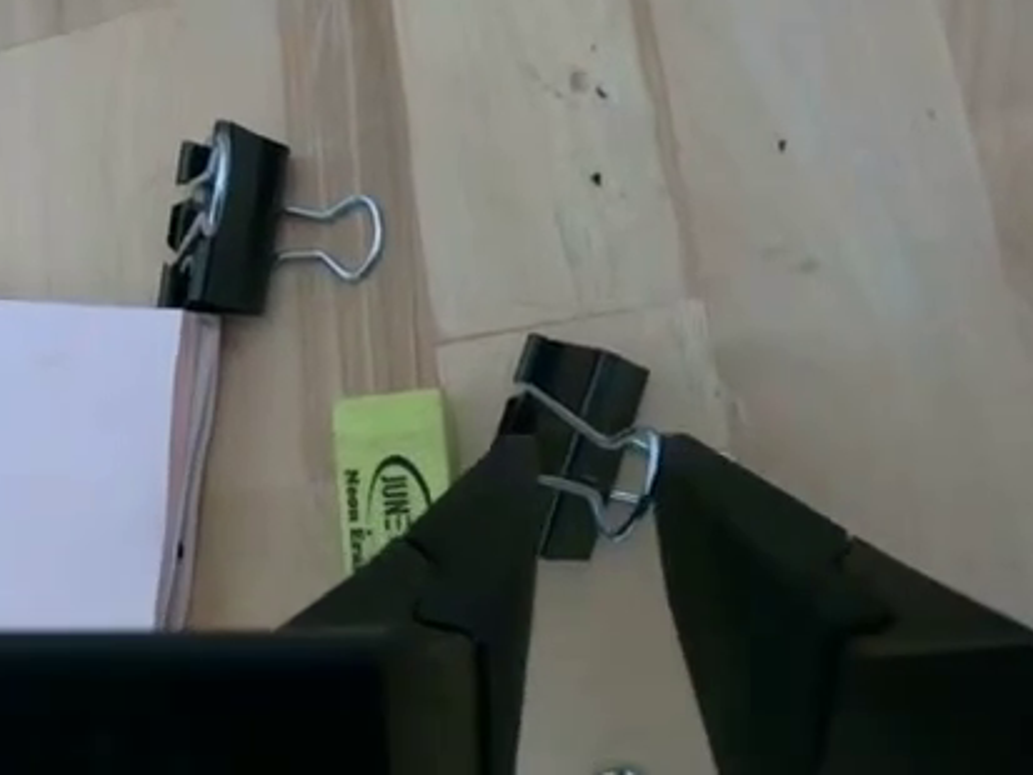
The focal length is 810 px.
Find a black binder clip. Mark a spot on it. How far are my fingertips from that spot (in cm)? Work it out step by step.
Where the fingertips would meet: at (591, 466), depth ≈ 10.9 cm
Black binder clip: at (228, 213), depth ≈ 14.9 cm
Ahead = object depth − fingertip depth = 14.9 − 10.9 = 4.0 cm
Right of the fingertips ≈ -6.3 cm
Down from the fingertips ≈ -4.0 cm
Total distance = √(ahead² + right² + down²) = √(4.0² + (-6.3)² + (-4.0)²) = 8.5 cm
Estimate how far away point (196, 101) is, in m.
0.166
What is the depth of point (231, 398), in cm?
15.7
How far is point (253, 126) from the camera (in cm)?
16.2
